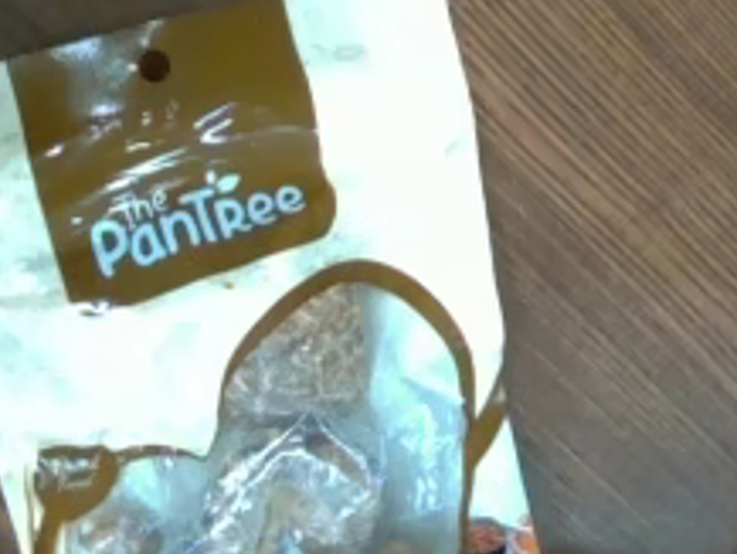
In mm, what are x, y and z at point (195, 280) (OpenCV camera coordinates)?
(-42, 0, 267)

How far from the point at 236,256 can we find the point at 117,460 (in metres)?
0.062

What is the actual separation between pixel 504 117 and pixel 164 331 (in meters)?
0.109

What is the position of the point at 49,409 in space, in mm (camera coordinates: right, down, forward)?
(-79, 32, 276)

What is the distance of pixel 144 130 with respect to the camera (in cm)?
26.2

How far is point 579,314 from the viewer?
1.041 feet

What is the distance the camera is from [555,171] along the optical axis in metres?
0.308

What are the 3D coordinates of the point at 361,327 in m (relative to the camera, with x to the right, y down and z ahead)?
(-0.002, 0.012, 0.285)

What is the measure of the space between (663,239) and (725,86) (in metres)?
0.047

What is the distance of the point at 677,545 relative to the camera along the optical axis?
1.106 ft

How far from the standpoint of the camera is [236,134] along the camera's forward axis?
0.876 feet

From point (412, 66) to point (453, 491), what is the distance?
4.55 inches

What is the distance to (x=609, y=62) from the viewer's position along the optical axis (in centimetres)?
30.5

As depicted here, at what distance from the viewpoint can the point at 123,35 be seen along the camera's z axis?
268 millimetres

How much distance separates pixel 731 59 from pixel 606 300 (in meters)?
0.078

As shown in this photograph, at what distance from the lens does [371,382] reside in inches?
11.29

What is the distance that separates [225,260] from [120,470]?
0.061 metres

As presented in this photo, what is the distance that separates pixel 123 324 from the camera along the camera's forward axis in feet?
0.877
